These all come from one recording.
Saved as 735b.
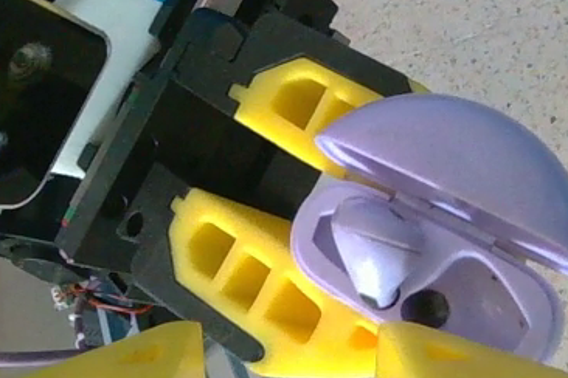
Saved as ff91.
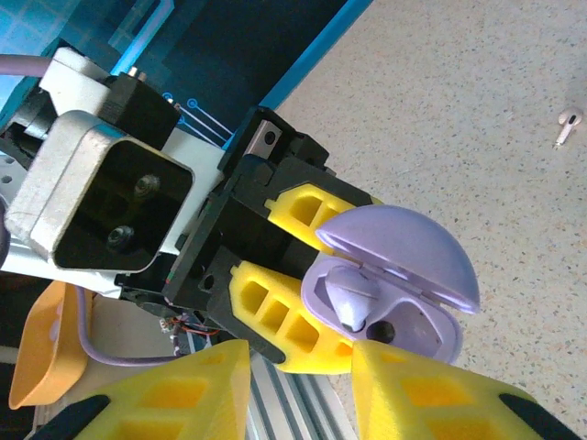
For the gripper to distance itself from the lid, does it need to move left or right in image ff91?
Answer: Left.
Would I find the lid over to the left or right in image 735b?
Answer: Right.
